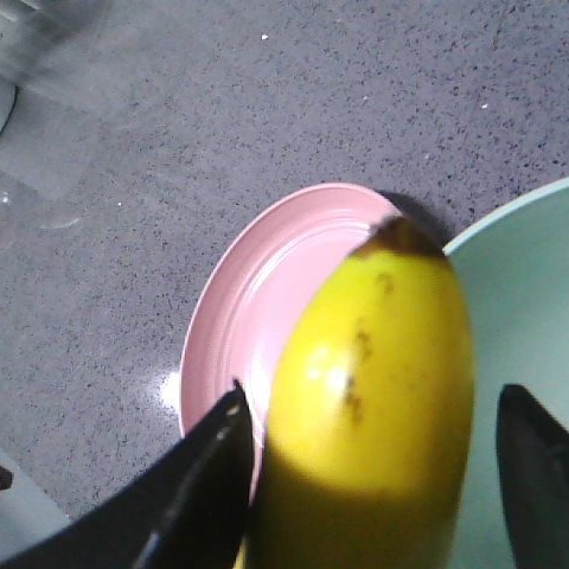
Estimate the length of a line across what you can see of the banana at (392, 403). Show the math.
Actual size ~ 3.5 cm
Endpoints: (273, 384), (471, 416)
Apparent size = sqrt((471 - 273)**2 + (416 - 384)**2) = 201 px
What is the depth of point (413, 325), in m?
0.10
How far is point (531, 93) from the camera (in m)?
0.32
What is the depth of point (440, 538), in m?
0.10
